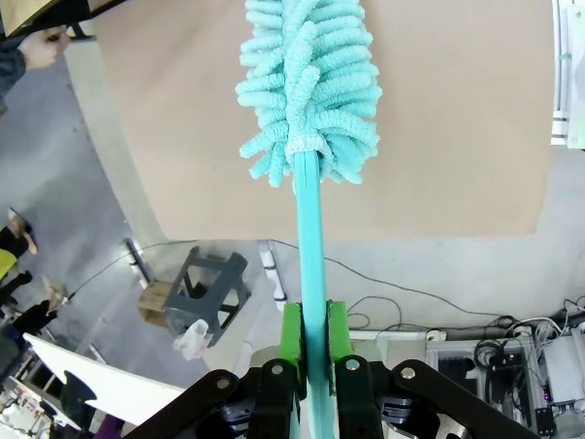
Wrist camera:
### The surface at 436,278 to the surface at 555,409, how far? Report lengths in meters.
0.967 meters or so.

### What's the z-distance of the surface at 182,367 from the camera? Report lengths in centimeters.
It's 270.8 centimeters away.

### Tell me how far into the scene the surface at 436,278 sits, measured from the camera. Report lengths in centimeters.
The surface at 436,278 sits about 155.4 centimeters away.

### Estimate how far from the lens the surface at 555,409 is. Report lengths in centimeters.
About 119.3 centimeters from the camera.

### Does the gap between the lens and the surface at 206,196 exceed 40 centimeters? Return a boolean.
True

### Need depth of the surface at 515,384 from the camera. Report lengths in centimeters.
It's 137.2 centimeters away.

